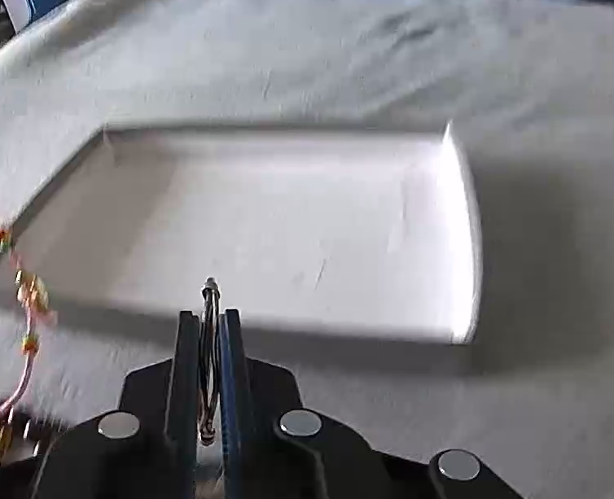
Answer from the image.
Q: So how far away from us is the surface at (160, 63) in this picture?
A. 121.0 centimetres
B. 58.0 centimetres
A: B. 58.0 centimetres
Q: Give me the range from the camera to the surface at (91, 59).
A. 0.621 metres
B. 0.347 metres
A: A. 0.621 metres
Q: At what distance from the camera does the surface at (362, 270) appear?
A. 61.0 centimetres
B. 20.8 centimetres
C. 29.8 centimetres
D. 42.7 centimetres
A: C. 29.8 centimetres
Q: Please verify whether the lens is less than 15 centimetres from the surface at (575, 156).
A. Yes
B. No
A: B. No
